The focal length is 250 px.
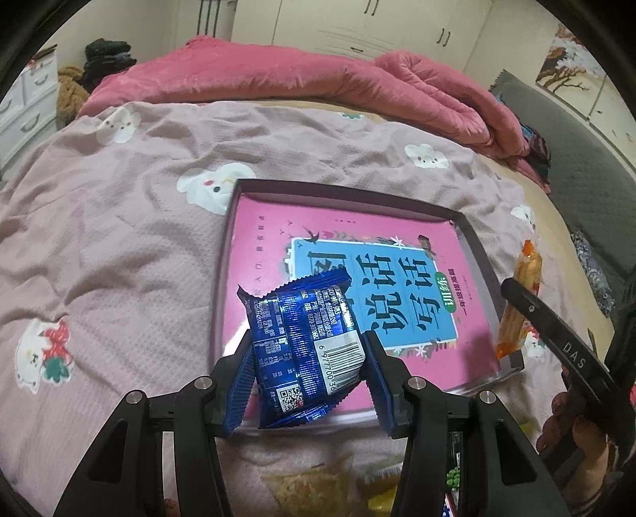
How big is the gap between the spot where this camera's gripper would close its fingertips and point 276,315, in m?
0.034

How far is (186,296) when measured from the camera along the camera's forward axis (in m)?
0.180

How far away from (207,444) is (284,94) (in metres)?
0.626

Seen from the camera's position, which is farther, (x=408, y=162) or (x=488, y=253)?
(x=408, y=162)

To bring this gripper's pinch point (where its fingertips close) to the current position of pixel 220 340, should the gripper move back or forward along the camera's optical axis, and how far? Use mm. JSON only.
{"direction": "forward", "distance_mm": 35}

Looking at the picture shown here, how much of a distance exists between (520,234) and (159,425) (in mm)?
516

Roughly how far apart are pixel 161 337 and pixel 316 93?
2.000ft

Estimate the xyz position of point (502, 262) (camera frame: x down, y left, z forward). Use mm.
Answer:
(-14, -275, 278)

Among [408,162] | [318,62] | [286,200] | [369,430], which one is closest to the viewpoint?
[369,430]

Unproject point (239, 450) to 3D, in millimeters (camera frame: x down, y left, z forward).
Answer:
(115, 48, 122)

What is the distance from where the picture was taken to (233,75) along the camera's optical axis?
399 millimetres

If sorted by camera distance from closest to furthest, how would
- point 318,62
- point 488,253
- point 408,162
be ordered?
point 488,253
point 408,162
point 318,62

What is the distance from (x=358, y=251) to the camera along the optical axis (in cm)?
24.8

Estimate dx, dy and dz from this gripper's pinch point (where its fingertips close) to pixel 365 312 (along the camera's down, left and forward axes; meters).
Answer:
(0.001, -0.046, 0.081)

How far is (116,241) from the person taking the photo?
0.575ft

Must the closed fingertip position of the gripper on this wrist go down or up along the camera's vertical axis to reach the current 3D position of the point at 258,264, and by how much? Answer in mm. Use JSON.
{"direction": "up", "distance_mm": 42}

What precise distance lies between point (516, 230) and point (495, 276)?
18.9 cm

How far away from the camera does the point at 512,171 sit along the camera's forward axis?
2.536 ft

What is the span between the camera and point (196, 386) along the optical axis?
7.1cm

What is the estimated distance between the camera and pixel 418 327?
0.214 metres

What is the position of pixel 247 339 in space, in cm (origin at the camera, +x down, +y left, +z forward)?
(3.0, 2.9, 10.4)

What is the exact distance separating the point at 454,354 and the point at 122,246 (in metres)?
0.333

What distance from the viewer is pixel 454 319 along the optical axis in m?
0.228

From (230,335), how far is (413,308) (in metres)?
0.169

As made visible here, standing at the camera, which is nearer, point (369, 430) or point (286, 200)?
point (369, 430)

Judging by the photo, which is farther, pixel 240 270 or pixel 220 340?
pixel 240 270

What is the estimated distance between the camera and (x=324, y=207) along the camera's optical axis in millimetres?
270
